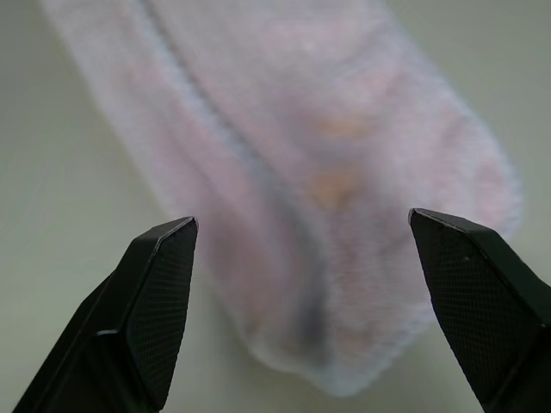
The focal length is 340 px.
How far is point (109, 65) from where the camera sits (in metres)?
0.170

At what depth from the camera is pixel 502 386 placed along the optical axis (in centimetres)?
6.3

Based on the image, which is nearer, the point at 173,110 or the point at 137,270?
the point at 137,270

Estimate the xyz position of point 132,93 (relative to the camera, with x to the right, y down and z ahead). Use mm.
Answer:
(-68, -56, 167)

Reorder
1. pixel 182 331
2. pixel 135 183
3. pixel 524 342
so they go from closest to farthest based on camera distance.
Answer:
pixel 524 342 → pixel 182 331 → pixel 135 183

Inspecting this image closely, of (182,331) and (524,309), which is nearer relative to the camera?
(524,309)

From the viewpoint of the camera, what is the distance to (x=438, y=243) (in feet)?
0.282

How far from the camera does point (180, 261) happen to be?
86 millimetres

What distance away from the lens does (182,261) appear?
88 mm

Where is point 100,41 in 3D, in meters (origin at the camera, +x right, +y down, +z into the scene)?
(-0.088, -0.085, 0.174)

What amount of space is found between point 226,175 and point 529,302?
0.405 feet

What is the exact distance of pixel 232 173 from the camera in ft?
0.522

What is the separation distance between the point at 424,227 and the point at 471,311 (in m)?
0.028

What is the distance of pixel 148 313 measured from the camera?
0.065 metres

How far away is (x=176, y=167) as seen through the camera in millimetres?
156

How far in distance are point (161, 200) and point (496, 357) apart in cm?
12.7

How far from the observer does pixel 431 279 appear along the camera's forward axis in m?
0.091

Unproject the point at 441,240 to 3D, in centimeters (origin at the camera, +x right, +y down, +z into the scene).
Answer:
(4.3, 0.9, 8.5)

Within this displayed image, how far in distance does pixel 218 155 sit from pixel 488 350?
0.422ft

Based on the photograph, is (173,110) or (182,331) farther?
(173,110)

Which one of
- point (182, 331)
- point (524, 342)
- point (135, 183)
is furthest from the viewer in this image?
point (135, 183)

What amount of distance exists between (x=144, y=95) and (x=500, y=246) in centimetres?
16.1

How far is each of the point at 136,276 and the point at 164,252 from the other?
0.011 metres
